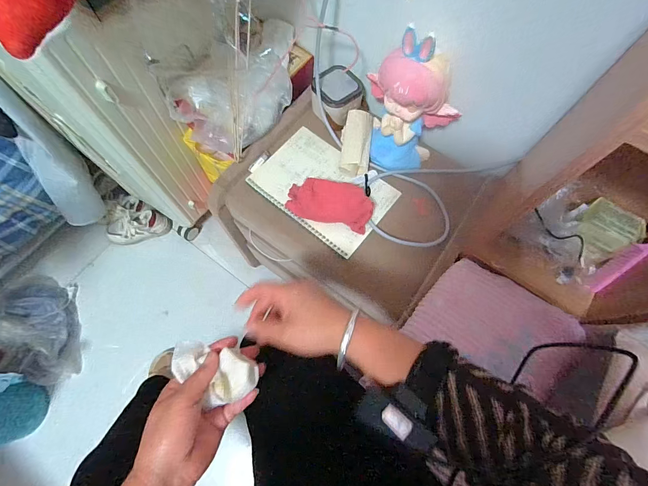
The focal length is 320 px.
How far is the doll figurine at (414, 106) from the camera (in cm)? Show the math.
Opposite edges: (411, 24), (415, 169)
True span: about 24.3 cm
Span in pixels = sqrt((415 - 411)^2 + (169 - 24)^2) = 145 px
Distance from the camera = focal length * true span / span in pixels = 320 * 24.3 / 145 = 53.6 cm
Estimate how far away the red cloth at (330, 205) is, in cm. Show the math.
Opposite edges: (289, 190), (373, 213)
True span: about 15.5 cm
Span in pixels = sqrt((373 - 289)^2 + (213 - 190)^2) = 87 px
Distance from the camera = focal length * true span / span in pixels = 320 * 15.5 / 87 = 57.0 cm
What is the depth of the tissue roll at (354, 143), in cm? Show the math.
Opposite edges: (359, 109), (352, 176)
True span: about 12.8 cm
Span in pixels = sqrt((359 - 352)^2 + (176 - 109)^2) = 67 px
Distance from the camera = focal length * true span / span in pixels = 320 * 12.8 / 67 = 61.1 cm
